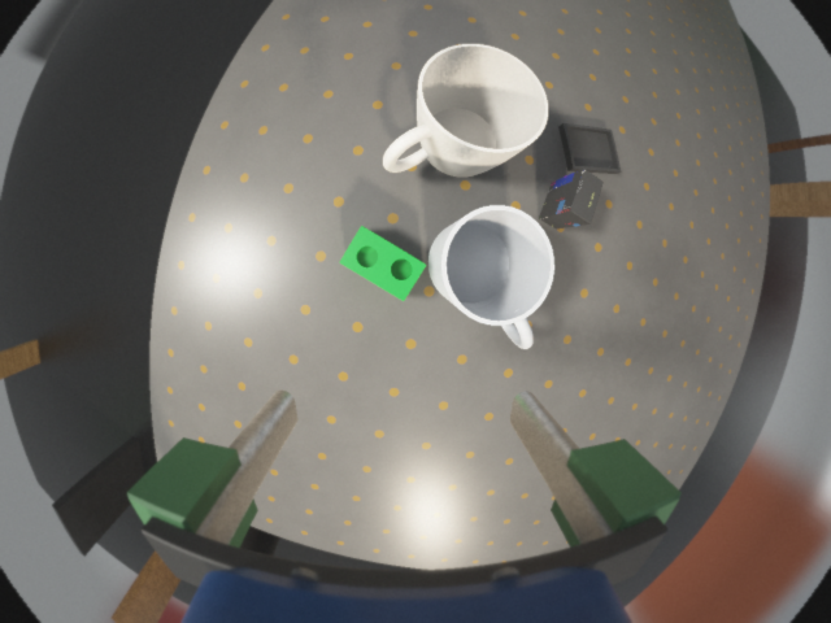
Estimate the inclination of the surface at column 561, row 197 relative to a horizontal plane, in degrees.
90°

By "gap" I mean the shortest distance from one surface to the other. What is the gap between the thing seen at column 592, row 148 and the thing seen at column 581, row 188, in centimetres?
2 cm

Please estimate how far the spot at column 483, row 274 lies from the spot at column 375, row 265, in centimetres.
10 cm

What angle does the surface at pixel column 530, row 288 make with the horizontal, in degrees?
90°

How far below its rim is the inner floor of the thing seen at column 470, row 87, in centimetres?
9 cm

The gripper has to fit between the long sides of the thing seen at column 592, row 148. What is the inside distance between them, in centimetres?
4 cm

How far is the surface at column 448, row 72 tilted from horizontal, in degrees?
87°

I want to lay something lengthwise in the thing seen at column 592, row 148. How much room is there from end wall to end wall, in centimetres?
6 cm

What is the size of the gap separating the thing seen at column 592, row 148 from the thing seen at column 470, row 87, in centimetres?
7 cm

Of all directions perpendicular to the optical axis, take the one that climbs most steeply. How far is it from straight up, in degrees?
80°

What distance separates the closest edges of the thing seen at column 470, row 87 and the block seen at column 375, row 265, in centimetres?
5 cm

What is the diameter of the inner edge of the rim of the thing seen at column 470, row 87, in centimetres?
9 cm

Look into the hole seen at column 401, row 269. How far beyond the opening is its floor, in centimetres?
1 cm

